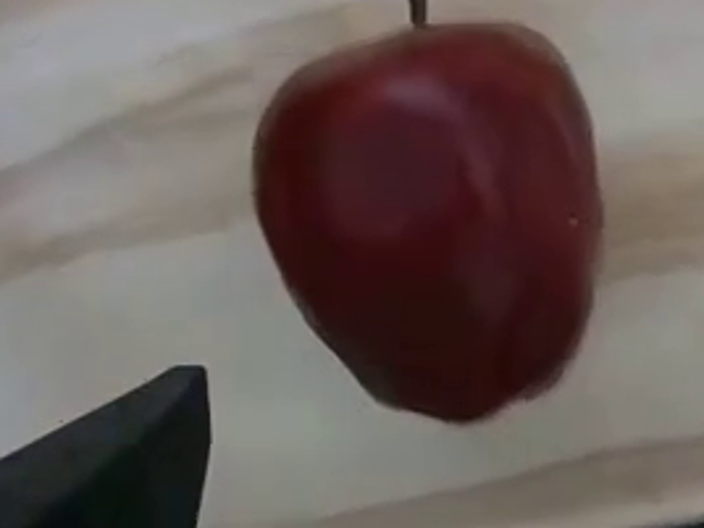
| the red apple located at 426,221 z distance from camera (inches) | 5.5 |
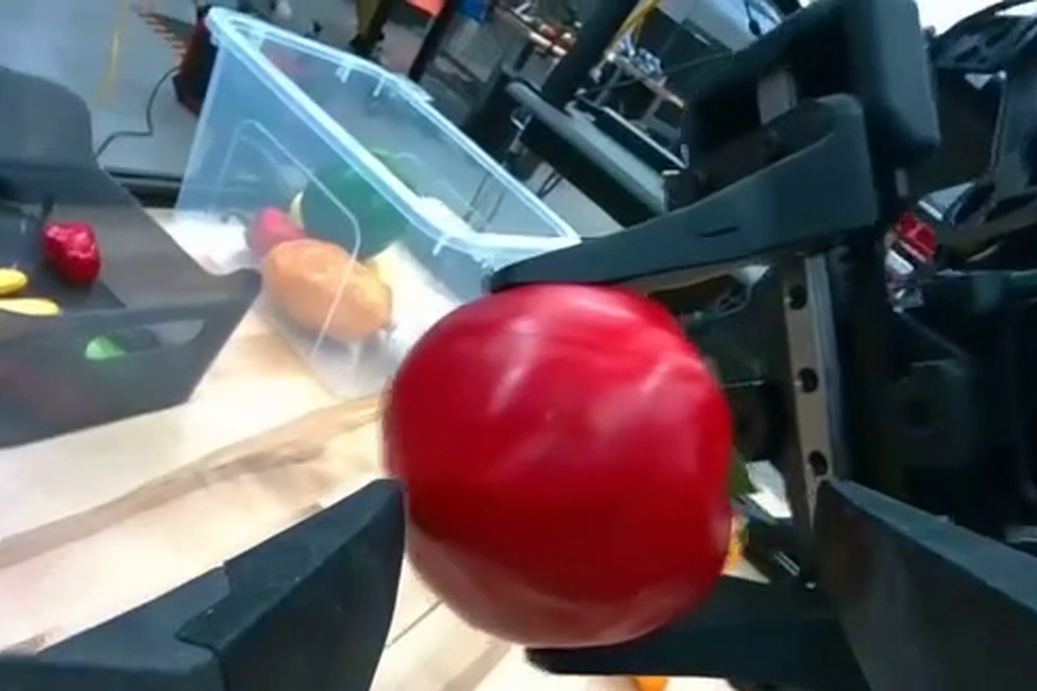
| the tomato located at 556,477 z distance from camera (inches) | 3.9 |
